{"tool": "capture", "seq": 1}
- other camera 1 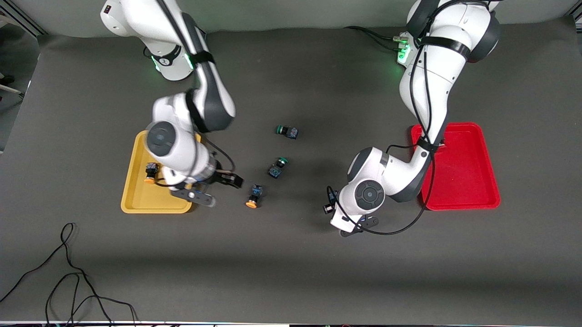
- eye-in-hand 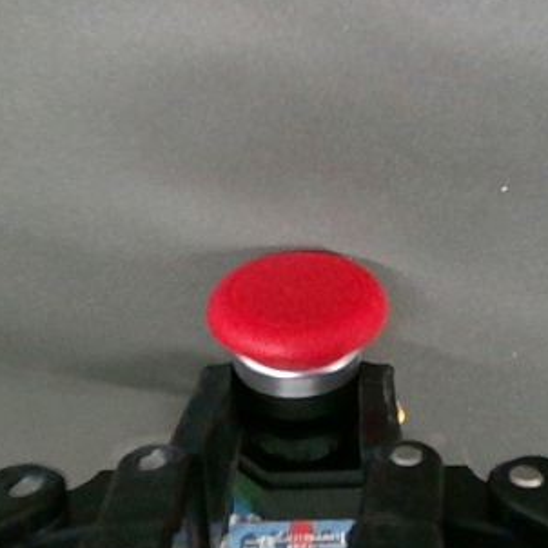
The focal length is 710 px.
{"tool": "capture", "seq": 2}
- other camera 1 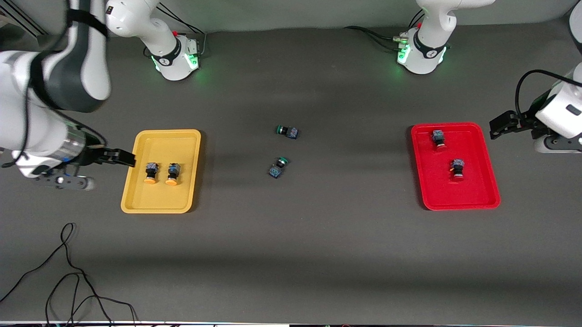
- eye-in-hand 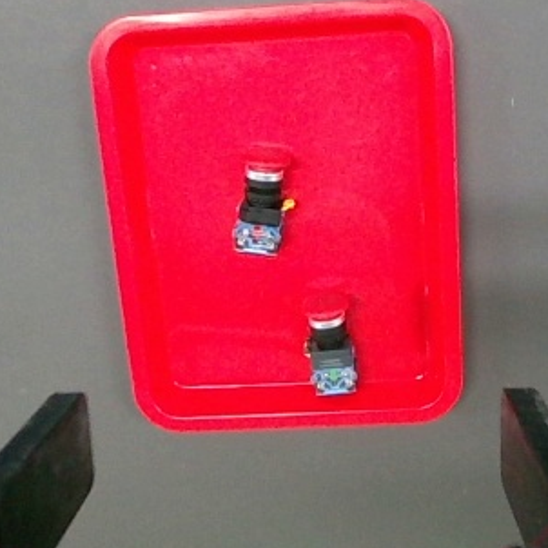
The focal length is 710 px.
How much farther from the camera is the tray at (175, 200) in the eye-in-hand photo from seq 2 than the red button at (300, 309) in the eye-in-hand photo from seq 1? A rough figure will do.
41 cm

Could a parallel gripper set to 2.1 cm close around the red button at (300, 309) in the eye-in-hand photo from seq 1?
No

